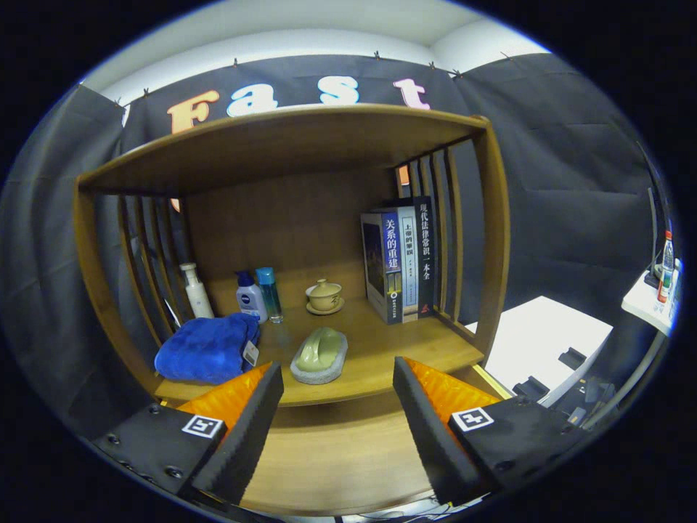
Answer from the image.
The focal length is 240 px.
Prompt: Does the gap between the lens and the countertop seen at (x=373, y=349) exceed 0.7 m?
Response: Nope

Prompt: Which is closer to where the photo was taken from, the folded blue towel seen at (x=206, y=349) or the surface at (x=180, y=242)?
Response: folded blue towel seen at (x=206, y=349)

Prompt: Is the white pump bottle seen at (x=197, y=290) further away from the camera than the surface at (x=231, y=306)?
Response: Nope

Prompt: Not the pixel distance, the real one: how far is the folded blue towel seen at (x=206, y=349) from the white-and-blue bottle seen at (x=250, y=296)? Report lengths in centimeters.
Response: 20.1

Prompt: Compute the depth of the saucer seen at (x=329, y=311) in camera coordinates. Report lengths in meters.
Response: 0.526

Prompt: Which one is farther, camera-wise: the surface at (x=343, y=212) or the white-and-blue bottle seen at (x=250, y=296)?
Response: surface at (x=343, y=212)

